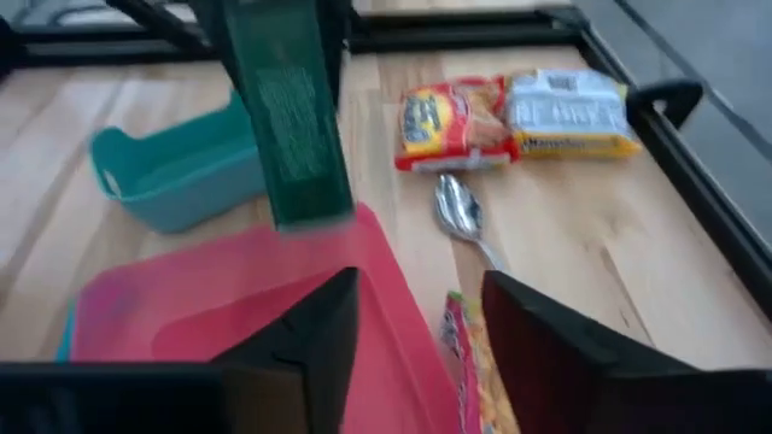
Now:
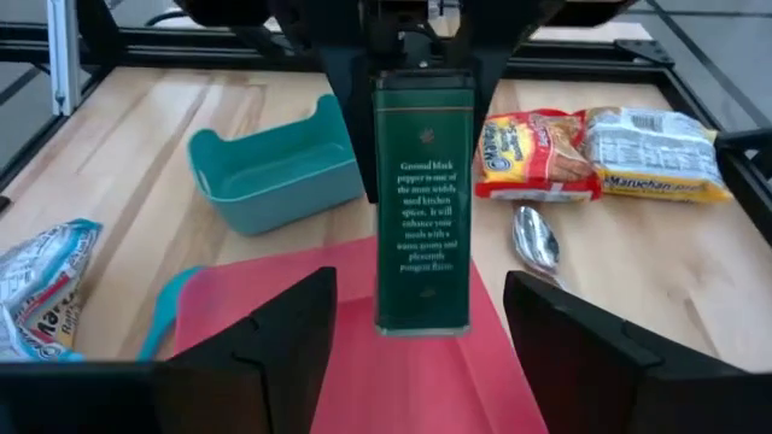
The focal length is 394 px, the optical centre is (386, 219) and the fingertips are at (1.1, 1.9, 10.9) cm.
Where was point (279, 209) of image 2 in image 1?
[194, 203]
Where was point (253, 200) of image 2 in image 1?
[165, 196]
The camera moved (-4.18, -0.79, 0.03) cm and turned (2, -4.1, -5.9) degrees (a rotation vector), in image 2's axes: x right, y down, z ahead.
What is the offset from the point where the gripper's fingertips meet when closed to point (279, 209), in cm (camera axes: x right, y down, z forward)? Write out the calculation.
Same point in image 1: (194, 203)
Lens distortion: small
With the camera's turn undone = (194, 203) rotated by (-2, 4.1, 5.9) degrees = (230, 199)
Parallax in x = 230 - 279 = -49 px
Pixels from centre = 230 - 386 = -156 px
Depth = (focal length * move right - pixels from centre * move ahead) / parallax = (394 * (-4.18) - (-156) * 0.03) / (-49) = (-1646.92 - (-4.68)) / (-49) = -1642.24 / (-49) = 33.5 cm
Right of the camera = (x - centre x) * depth / focal length = (279 - 386) * 33.5 / 394 = -9.1 cm
Down from the camera = (y - centre y) * depth / focal length = (209 - 219) * 33.5 / 394 = -0.9 cm
Offset = (right, down, depth) - fingertips = (-9.1, -0.9, 33.5) - (1.1, 1.9, 10.9) = (-10.2, -2.8, 22.6) cm
Between the fingers? no
